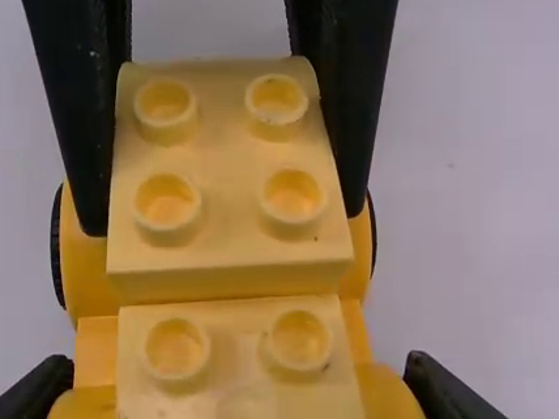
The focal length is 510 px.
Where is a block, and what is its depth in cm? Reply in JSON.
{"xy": [239, 406], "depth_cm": 6.3}
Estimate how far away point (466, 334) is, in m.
0.113
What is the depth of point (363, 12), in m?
0.069
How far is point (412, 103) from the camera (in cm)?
15.3
